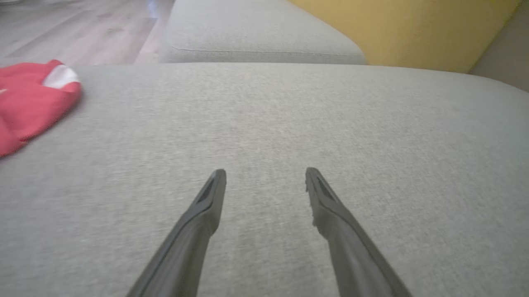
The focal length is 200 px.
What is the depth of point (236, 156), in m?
0.15
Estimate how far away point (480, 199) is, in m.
0.15
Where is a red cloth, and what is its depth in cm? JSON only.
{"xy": [39, 103], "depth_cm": 15.8}
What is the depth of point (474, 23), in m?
0.46
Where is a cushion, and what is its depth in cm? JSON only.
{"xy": [221, 30], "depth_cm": 47.4}
